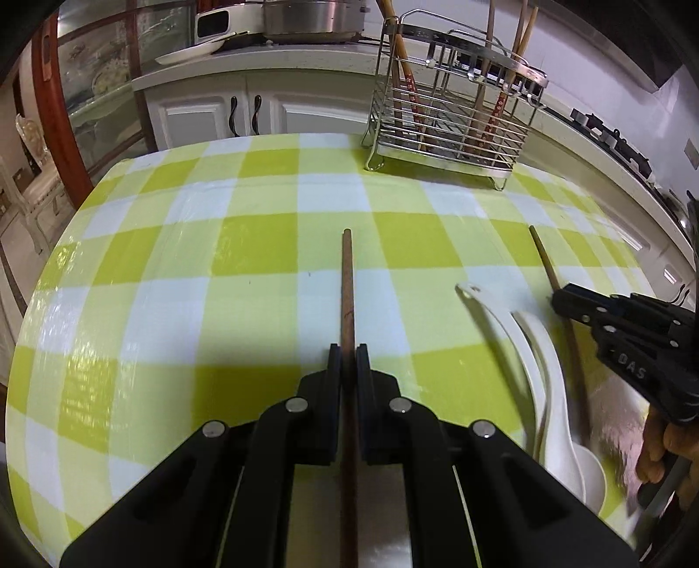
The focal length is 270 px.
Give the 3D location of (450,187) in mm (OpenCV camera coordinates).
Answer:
(101, -100, 243)

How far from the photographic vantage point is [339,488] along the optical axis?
94mm

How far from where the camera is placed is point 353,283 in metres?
0.16

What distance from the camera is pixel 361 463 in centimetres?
10.2

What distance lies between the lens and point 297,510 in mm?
86

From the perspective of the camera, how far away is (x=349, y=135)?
0.29 metres

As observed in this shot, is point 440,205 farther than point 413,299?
Yes

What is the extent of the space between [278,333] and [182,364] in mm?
56

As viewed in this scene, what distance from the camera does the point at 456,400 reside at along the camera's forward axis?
0.12 metres

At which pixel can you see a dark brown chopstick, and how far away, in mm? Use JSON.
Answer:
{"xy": [348, 279], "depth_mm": 160}

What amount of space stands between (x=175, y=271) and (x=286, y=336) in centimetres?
9.1

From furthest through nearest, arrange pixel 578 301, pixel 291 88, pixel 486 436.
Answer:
pixel 291 88
pixel 578 301
pixel 486 436

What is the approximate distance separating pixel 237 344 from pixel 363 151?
235mm

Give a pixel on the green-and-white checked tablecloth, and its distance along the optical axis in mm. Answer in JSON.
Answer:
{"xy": [174, 261], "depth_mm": 156}

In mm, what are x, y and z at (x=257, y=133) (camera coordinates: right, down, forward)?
(-205, -348, 515)

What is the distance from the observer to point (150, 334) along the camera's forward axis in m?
0.12

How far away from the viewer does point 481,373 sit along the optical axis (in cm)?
13.2

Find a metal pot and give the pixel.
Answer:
(313, 19)

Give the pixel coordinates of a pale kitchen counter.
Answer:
(305, 54)

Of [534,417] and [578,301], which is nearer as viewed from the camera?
[534,417]

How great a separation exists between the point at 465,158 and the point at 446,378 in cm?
20.1
